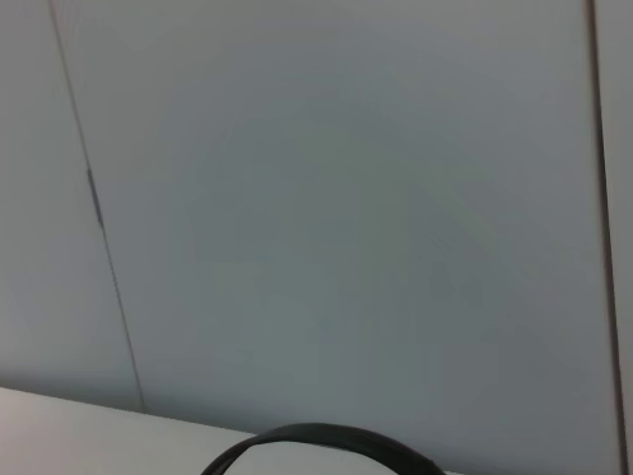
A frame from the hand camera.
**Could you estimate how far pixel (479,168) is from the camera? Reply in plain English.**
The camera is separated from pixel (479,168) by 16.6 inches.

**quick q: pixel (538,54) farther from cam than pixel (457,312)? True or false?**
False.

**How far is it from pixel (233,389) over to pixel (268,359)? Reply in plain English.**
In the real scene, pixel (233,389) and pixel (268,359) are separated by 1.9 inches, point to point.

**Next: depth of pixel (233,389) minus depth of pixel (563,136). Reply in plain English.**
With pixel (563,136) set to zero depth, pixel (233,389) sits at 7.8 inches.

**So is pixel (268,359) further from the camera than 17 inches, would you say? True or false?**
True.

